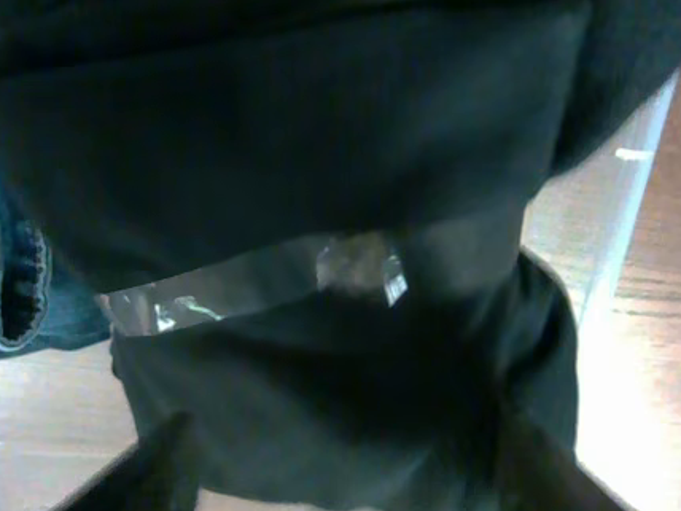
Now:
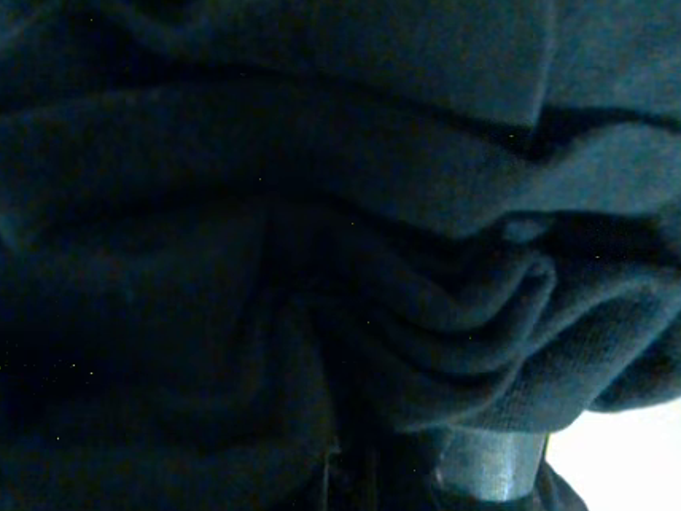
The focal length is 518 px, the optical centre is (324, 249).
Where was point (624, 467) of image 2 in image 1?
[598, 283]
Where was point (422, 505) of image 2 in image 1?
on the gripper
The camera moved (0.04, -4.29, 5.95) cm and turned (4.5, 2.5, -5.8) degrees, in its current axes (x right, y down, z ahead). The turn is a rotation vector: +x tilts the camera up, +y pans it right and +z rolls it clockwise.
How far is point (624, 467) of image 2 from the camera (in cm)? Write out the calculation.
Match in image 1: (598, 283)
Lens distortion: small
Without the rotation = (598, 283) rotated by (-4.5, -2.5, 5.8) degrees = (566, 349)
Parallax in y = 349 − 467 = -118 px
Pixels from centre = 349 − 249 = 100 px
Depth = (focal length × move down − pixels from centre × move ahead) / parallax = (518 × (-4.29) − 100 × 5.95) / (-118) = (-2222.22 − 595) / (-118) = -2817.22 / (-118) = 23.9 cm
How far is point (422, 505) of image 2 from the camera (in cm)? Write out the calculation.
Match in image 1: it moves with the camera, so can't triangulate
Depth ≈ 6.2 cm
